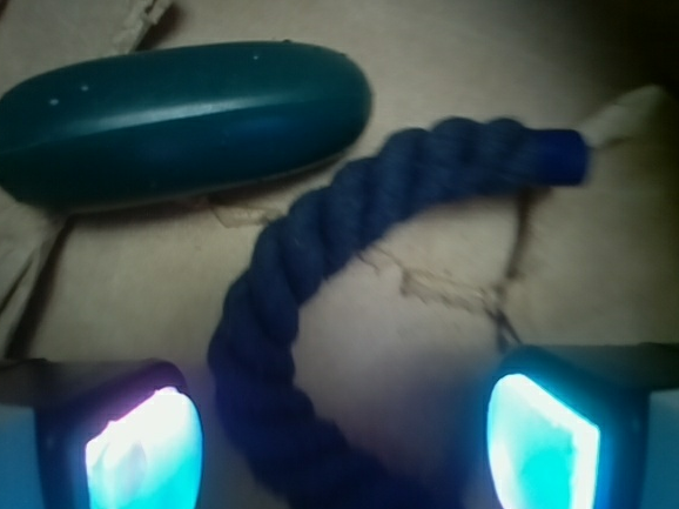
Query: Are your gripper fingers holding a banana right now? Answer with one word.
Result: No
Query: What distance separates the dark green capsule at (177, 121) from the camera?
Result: 60 millimeters, roughly.
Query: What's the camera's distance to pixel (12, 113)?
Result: 55 millimeters or so.
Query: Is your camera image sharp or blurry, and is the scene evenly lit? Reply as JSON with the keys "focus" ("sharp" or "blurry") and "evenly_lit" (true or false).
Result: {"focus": "blurry", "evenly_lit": false}
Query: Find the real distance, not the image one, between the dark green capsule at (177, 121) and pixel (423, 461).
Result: They're about 87 millimeters apart.
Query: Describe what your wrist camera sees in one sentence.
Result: A curved, twisted dark blue rope and a smooth, elongated dark green object lie on a worn tan surface, with two brightly glowing gripper fingers at the bottom of the view.
